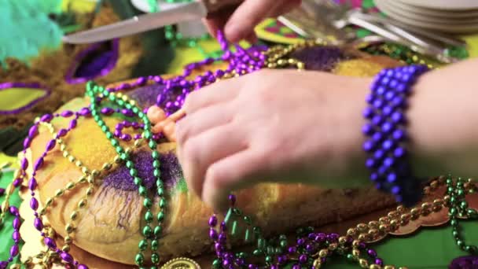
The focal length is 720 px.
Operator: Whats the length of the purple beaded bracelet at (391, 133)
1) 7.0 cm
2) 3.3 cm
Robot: 1
